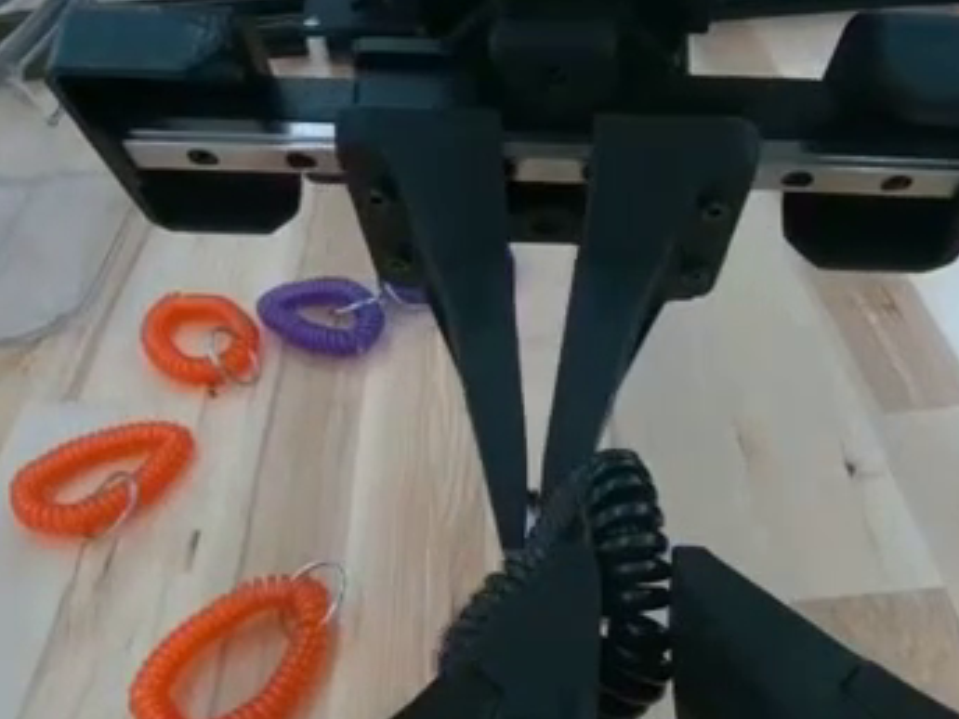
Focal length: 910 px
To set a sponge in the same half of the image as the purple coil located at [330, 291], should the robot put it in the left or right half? Left
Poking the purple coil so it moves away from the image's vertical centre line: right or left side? Right
